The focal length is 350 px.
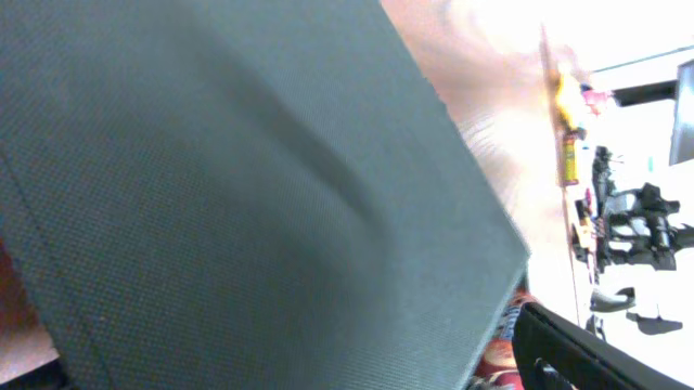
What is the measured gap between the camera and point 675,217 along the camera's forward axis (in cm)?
120.1

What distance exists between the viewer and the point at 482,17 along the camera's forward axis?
1.467ft

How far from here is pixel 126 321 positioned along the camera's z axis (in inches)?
2.94

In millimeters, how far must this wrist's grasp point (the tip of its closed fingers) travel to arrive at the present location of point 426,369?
46

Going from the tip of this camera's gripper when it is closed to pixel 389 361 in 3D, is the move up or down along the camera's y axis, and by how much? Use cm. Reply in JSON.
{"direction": "down", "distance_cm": 1.9}

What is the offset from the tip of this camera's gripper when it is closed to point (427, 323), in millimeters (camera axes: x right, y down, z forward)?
(30, 14, 35)

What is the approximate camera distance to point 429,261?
0.471 ft

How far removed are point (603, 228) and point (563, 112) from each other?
58.8 cm

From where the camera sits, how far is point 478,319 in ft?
0.50

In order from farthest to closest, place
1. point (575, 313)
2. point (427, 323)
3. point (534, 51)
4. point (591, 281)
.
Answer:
point (591, 281)
point (575, 313)
point (534, 51)
point (427, 323)

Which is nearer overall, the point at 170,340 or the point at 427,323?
the point at 170,340

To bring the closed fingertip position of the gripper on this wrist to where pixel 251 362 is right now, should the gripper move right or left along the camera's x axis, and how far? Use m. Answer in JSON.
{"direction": "left", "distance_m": 0.023}

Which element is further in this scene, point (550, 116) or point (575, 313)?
point (575, 313)

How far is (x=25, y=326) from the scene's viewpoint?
98 mm

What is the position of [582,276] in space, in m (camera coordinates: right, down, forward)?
(0.655, 0.228, 0.980)

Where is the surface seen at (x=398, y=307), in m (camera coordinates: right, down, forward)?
(0.017, 0.039, 0.124)

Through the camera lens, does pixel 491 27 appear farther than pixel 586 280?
No

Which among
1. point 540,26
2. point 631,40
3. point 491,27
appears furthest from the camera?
point 631,40

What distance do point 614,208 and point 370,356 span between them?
163.9cm

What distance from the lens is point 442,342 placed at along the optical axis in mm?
132

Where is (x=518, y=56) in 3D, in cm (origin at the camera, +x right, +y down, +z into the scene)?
(28.3, -23.2, 58.5)

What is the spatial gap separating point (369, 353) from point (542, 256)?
24.01 inches

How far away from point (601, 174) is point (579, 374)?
59.92 inches

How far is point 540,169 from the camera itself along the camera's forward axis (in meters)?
0.65

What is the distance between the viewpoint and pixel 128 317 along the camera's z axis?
0.07m

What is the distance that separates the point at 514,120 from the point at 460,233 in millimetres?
433
